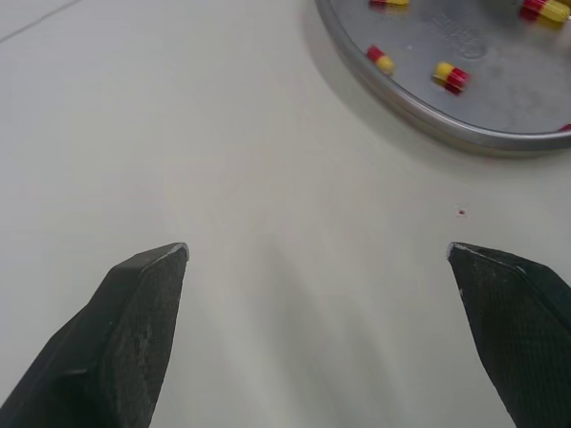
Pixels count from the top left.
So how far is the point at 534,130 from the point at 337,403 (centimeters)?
roughly 15.0 centimeters
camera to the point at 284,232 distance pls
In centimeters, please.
roughly 17.5 centimeters
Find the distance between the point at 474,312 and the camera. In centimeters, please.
roughly 8.8 centimeters
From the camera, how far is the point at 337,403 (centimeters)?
roughly 14.7 centimeters
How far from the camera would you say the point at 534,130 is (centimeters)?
roughly 17.2 centimeters
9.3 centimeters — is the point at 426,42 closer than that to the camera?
no
